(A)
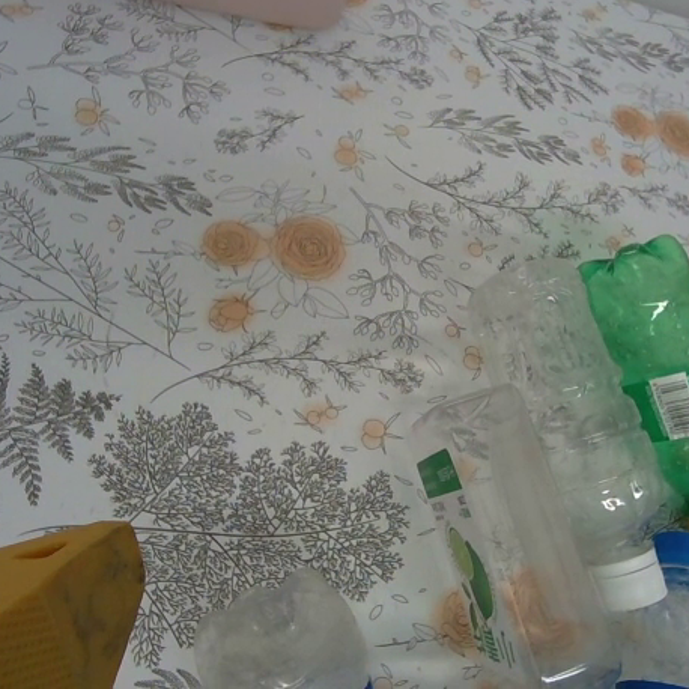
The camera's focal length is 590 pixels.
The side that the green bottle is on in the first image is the right.
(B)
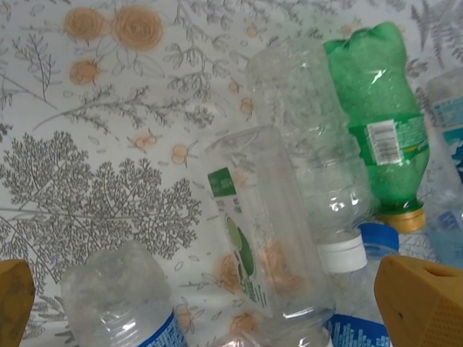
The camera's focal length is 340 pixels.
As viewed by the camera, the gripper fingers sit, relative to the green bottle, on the left.
